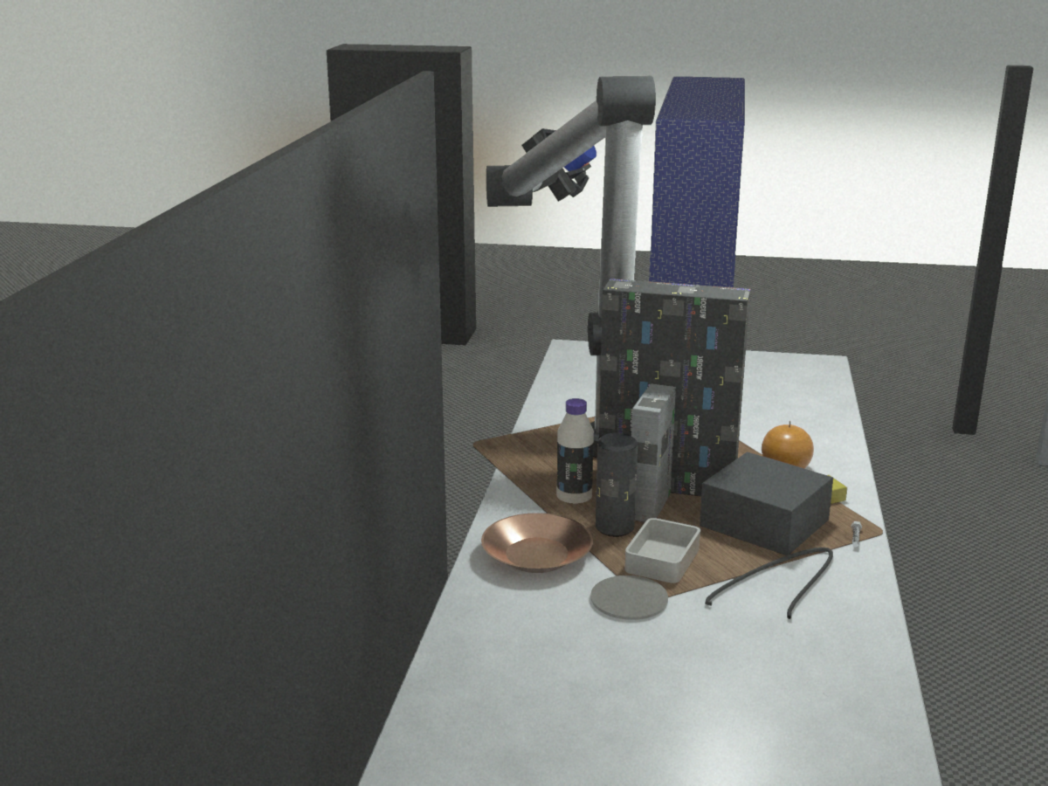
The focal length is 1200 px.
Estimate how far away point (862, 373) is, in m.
4.582
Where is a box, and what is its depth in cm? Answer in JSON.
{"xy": [653, 449], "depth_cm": 161.1}
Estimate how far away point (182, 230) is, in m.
1.222
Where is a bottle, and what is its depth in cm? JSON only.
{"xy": [575, 453], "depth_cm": 167.9}
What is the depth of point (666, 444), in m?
1.664
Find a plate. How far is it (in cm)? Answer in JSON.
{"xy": [537, 541], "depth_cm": 160.3}
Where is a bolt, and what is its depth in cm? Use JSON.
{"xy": [856, 533], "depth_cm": 160.8}
